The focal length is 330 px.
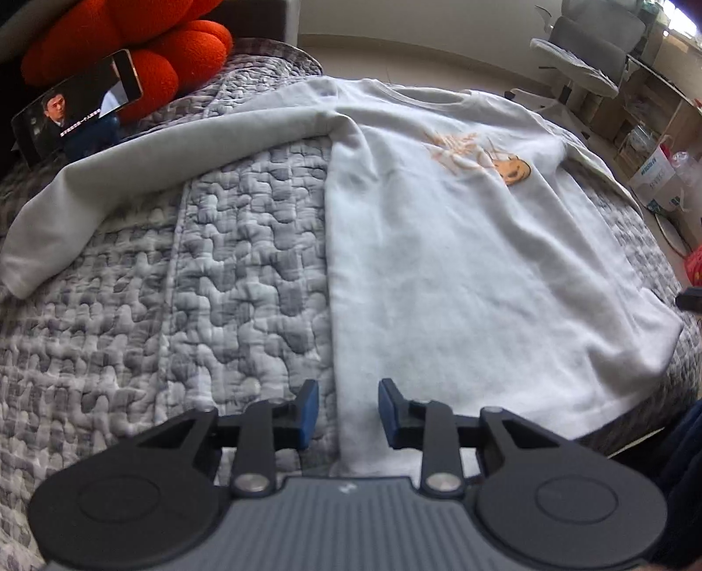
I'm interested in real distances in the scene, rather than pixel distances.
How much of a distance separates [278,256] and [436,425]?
0.554 ft

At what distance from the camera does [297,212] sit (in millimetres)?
244

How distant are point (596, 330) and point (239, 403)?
281 millimetres

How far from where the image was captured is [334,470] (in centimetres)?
16.4

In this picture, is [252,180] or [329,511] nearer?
[329,511]

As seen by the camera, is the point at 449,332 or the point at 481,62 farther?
the point at 481,62

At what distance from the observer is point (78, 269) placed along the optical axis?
0.225m

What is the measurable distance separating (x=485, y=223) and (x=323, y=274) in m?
0.152

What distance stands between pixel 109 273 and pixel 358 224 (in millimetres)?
215

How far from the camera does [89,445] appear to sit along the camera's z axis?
6.19 inches

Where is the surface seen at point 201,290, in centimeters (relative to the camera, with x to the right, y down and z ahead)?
(-9.9, -1.3, 20.9)

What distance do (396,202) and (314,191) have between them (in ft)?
0.225

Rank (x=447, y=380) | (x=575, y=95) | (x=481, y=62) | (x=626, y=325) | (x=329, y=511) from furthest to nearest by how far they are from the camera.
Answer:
(x=481, y=62) → (x=575, y=95) → (x=626, y=325) → (x=447, y=380) → (x=329, y=511)

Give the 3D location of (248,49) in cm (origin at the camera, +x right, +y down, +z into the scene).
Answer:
(-19.8, -52.4, 48.6)

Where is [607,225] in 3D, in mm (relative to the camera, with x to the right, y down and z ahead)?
(312, -100, 292)

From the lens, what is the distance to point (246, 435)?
0.079m

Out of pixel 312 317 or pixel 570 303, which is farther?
pixel 570 303

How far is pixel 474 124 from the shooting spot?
351mm

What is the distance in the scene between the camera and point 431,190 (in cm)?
27.3

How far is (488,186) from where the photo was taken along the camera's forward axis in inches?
11.38

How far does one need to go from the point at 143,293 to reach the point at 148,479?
20.6cm

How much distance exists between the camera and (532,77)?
5.379 ft

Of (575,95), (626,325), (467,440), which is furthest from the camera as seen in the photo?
(575,95)
